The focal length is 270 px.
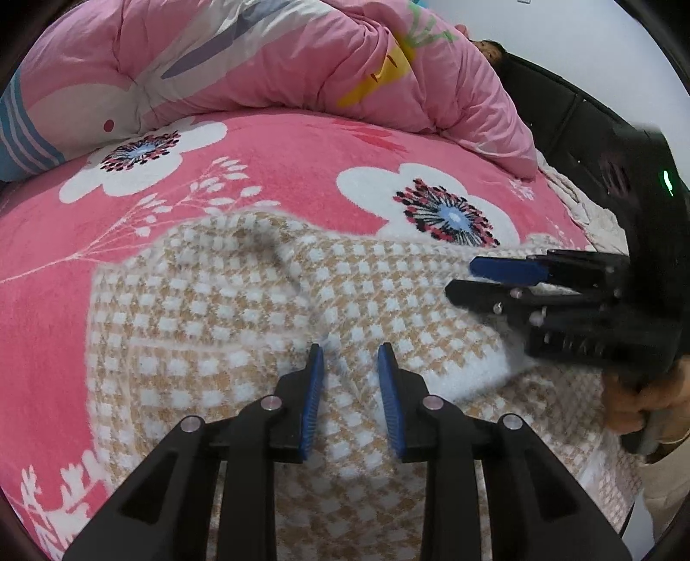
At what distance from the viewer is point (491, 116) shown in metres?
0.402

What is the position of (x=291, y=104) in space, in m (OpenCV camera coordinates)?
(-0.090, -0.314, 0.363)

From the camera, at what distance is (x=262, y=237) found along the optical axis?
14.0 centimetres

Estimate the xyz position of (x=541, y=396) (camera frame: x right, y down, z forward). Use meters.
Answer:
(0.119, 0.064, 0.119)

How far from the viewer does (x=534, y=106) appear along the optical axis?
63.1cm

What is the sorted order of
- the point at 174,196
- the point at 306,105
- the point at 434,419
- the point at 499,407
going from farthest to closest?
the point at 306,105 > the point at 174,196 > the point at 499,407 > the point at 434,419

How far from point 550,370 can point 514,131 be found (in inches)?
21.56

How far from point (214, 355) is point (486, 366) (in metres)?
0.131

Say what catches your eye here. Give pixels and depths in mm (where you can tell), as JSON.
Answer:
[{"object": "checked garment", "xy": [242, 319], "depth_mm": 117}, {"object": "dark headboard", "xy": [561, 117]}, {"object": "pink flowered blanket", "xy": [280, 164], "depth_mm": 252}, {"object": "bunched pink quilt", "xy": [302, 65], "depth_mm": 292}]

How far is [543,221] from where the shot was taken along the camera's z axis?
353 millimetres

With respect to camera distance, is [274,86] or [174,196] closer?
[174,196]

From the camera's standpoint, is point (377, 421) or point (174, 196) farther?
point (174, 196)

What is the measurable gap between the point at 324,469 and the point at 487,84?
2.130 feet

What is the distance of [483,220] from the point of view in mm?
287

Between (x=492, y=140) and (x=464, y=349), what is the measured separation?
20.78 inches

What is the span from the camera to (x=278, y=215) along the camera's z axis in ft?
0.472

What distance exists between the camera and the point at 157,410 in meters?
0.078

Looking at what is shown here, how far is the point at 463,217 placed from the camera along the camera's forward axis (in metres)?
0.276
